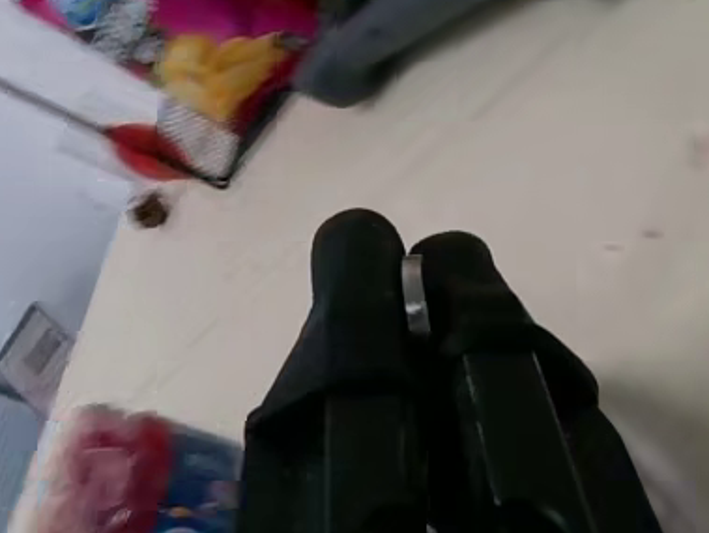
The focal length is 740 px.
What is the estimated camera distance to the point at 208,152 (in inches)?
23.46

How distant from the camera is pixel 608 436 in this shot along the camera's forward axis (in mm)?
68

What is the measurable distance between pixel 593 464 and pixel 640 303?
0.126m

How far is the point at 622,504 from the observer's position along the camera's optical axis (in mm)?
63

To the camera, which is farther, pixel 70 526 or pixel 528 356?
pixel 70 526

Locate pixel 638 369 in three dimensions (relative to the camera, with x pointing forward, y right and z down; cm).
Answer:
(17.3, 6.5, 2.3)

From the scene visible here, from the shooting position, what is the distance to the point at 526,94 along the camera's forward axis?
0.269 metres

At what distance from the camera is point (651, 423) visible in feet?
0.531

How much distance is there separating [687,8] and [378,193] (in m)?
0.164

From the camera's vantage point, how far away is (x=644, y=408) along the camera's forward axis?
0.165 meters

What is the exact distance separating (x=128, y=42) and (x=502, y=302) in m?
0.480

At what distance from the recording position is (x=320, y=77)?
36.8 centimetres

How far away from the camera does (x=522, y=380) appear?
6.7 centimetres

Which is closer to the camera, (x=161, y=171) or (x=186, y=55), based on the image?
(x=186, y=55)

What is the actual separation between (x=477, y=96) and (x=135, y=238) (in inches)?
26.60

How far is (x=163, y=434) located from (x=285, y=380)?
223 millimetres

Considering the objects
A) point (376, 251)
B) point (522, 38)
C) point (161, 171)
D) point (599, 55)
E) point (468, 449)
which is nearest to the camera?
point (468, 449)

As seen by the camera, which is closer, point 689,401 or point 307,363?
point 307,363

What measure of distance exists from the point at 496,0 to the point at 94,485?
0.256m

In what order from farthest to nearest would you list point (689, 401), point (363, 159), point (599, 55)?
point (363, 159), point (599, 55), point (689, 401)

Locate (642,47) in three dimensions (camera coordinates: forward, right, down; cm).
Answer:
(22.3, 8.8, -6.7)

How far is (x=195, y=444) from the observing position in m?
0.282

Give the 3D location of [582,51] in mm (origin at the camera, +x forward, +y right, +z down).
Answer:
(249, 78, -74)
